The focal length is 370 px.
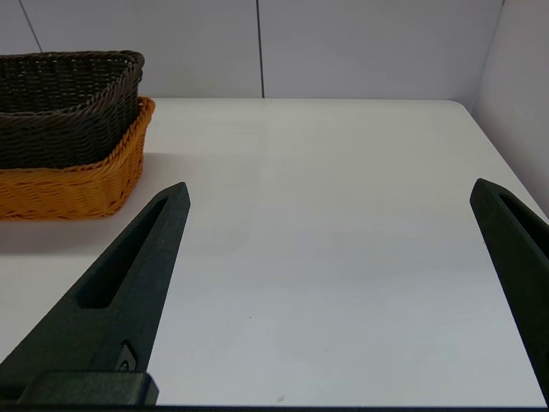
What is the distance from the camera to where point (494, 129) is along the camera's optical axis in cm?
58.9

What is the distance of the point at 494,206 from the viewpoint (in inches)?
4.05

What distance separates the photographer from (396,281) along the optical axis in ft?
1.072

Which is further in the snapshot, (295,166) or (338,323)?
(295,166)

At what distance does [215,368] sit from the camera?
0.901 feet

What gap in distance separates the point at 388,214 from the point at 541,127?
0.878ft

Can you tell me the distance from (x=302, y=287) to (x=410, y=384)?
0.116m

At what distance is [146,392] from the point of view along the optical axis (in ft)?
0.205

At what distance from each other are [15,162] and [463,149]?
536mm

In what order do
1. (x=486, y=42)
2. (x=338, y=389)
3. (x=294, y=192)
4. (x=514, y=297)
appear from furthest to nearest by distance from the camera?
(x=486, y=42) > (x=294, y=192) > (x=338, y=389) > (x=514, y=297)

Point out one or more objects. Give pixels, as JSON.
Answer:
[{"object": "dark basket", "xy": [32, 109]}]

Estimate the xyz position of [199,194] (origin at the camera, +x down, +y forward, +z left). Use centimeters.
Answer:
(-1.3, 44.8, 8.9)

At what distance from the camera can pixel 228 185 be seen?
46.1 centimetres

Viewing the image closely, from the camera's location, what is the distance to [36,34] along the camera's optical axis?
2.205 ft

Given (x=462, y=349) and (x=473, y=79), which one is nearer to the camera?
(x=462, y=349)

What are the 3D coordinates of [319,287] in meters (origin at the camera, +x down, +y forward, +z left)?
(0.073, 0.328, -0.041)

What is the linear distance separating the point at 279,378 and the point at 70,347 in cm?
22.2

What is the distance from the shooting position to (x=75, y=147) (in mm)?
372
